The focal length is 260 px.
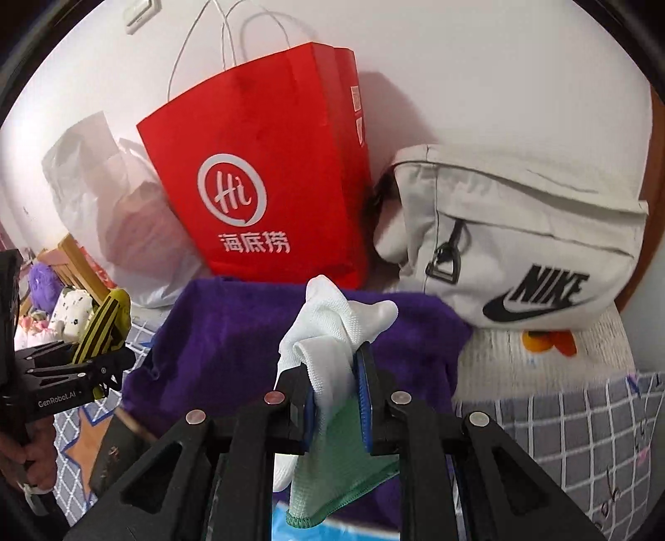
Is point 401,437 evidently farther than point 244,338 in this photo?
No

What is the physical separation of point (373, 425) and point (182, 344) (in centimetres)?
31.3

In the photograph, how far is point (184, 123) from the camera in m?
0.180

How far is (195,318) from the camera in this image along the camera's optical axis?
12.26 inches

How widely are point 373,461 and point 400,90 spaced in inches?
13.08

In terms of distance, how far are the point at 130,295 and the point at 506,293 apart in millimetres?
501

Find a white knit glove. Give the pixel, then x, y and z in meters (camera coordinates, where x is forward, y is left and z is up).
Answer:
(328,333), at (0.112, 0.004, -0.022)

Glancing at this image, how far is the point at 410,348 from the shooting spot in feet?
0.767

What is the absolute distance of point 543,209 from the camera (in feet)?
0.532

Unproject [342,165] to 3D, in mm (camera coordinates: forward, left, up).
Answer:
(202, -4, 100)

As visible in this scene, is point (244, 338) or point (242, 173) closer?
point (242, 173)

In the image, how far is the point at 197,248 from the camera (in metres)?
0.320

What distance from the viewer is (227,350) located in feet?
0.916

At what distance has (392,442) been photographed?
6.1 centimetres

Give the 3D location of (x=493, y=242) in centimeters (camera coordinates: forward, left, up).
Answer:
(18.9, -13.4, 3.5)

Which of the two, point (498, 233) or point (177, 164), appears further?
point (177, 164)

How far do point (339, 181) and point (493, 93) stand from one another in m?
0.221

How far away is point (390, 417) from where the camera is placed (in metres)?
0.069
